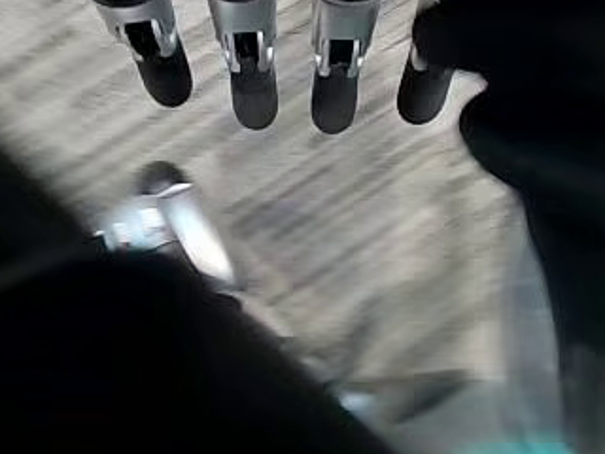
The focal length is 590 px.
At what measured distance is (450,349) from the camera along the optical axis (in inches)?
27.19

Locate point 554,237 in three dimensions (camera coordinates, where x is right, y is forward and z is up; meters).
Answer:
(0.030, 0.069, -0.001)

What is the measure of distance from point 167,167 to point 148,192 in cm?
3.1

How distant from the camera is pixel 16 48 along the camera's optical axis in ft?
1.738

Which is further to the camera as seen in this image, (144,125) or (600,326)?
(144,125)

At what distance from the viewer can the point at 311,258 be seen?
637 millimetres

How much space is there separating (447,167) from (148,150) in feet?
1.035

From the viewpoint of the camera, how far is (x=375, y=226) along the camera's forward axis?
643 mm

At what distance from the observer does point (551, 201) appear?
6.6 centimetres

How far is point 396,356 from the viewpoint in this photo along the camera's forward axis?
68.3cm

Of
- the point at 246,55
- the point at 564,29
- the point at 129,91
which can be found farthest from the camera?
the point at 129,91

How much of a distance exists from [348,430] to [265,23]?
120mm

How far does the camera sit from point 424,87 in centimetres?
16.7

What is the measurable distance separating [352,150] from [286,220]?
0.102m

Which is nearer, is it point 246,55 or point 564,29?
point 564,29

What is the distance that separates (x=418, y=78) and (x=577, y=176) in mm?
107

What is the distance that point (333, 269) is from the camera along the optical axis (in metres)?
0.645

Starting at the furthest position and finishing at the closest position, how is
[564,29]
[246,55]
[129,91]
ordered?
[129,91]
[246,55]
[564,29]

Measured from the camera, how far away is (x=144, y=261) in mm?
112

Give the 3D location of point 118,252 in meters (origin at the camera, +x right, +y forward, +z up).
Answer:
(-0.037, 0.118, -0.005)

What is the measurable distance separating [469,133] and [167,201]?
53.7cm

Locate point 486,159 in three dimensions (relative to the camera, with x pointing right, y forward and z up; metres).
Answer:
(0.023, 0.074, 0.009)
